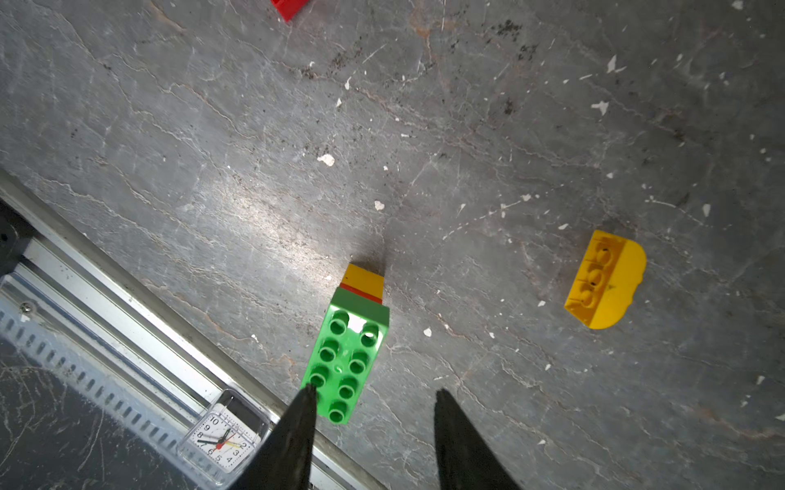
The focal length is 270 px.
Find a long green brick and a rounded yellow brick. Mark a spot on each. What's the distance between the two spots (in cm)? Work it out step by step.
Long green brick: pixel (345, 365), depth ≈ 14.4 cm
Rounded yellow brick: pixel (606, 279), depth ≈ 19.7 cm
Gap across the image ≈ 18.5 cm
Depth gap = 19.7 - 14.4 = 5.3 cm
Total distance = sqrt(gap across the image^2 + depth gap^2) = sqrt(18.5^2 + 5.3^2) = 19.2 cm
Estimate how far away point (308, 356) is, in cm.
25.5
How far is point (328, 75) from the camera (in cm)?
19.6
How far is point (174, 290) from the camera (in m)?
0.246
